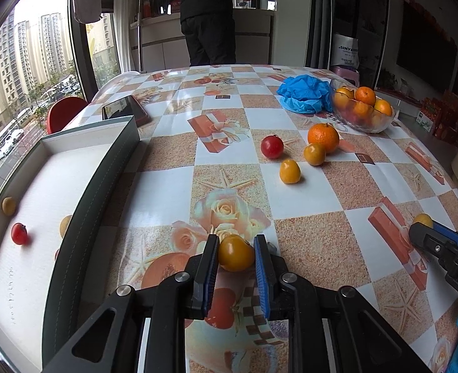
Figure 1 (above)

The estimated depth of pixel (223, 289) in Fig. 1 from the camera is 107 millimetres.
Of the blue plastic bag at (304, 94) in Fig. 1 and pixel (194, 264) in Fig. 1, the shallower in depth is pixel (194, 264) in Fig. 1.
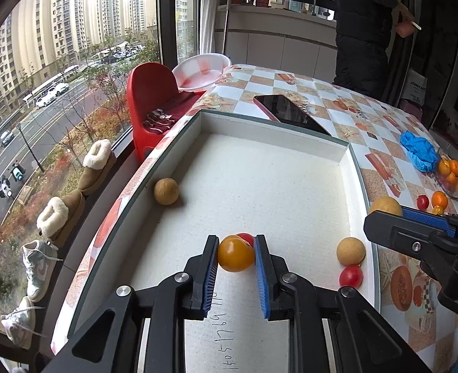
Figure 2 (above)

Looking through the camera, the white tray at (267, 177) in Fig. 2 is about 211 millimetres away.
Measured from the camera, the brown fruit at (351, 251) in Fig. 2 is 131 millimetres away.
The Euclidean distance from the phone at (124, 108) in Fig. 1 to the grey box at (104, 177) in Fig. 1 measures 212 millimetres.
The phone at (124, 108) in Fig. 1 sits 292 millimetres from the camera.
